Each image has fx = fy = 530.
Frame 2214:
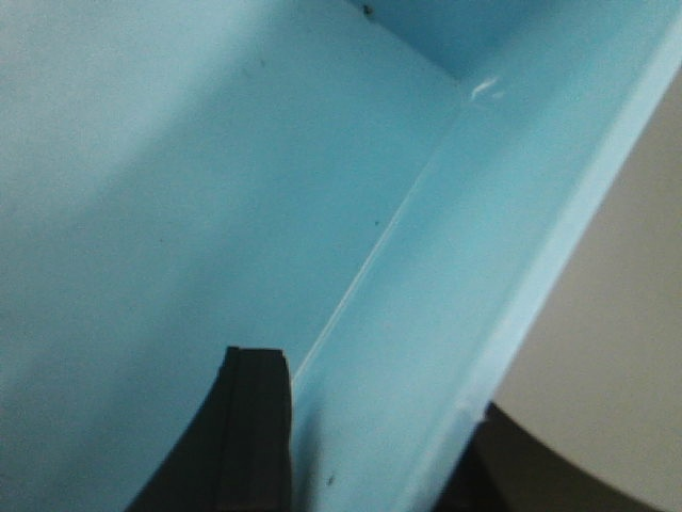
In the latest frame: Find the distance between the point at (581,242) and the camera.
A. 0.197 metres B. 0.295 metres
B
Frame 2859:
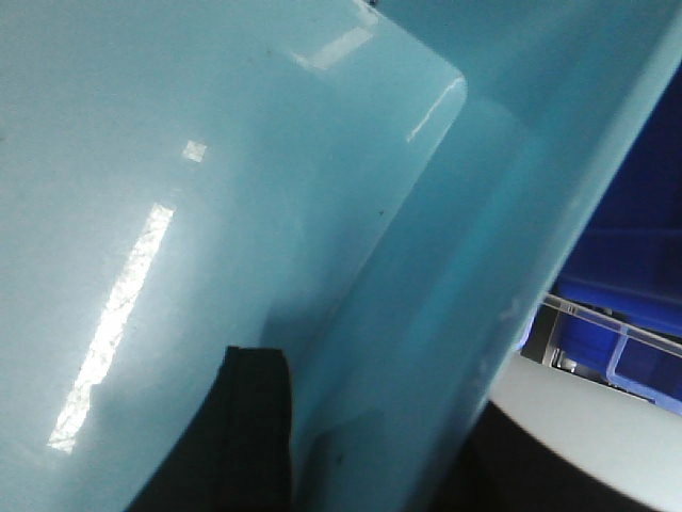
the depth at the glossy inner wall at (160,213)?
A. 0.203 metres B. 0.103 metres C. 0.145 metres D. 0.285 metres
C
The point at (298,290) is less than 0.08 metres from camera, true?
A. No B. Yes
A
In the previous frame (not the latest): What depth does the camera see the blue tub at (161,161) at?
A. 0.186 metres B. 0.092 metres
A
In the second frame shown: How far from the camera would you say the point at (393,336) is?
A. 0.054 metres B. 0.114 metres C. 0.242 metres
B
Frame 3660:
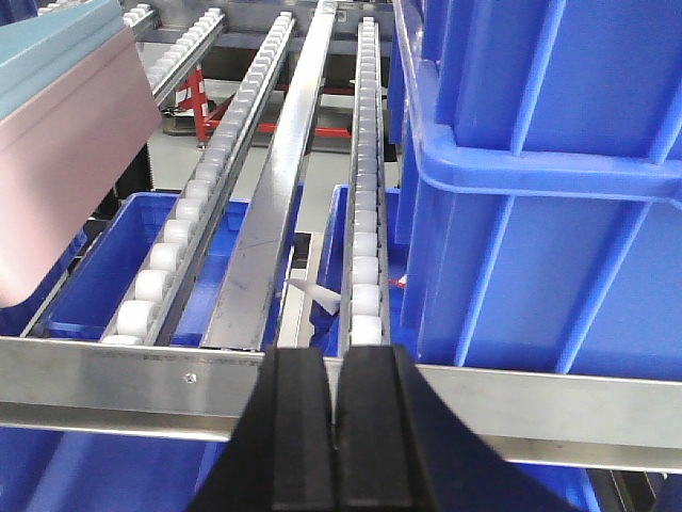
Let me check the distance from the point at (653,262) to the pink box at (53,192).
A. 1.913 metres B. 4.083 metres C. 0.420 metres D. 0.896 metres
C
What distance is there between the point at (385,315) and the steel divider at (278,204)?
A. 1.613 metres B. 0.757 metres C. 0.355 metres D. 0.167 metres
D
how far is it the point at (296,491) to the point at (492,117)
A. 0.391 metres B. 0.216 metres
B
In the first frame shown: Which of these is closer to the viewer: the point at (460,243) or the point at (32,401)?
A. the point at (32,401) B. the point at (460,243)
B
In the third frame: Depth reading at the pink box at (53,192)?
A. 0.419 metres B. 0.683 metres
A
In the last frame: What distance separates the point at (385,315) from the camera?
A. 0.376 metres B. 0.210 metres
A
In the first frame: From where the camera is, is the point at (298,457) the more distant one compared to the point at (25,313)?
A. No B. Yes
A
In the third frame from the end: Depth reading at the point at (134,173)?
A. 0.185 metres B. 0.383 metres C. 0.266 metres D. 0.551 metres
A
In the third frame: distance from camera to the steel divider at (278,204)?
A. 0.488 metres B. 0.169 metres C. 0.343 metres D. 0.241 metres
A
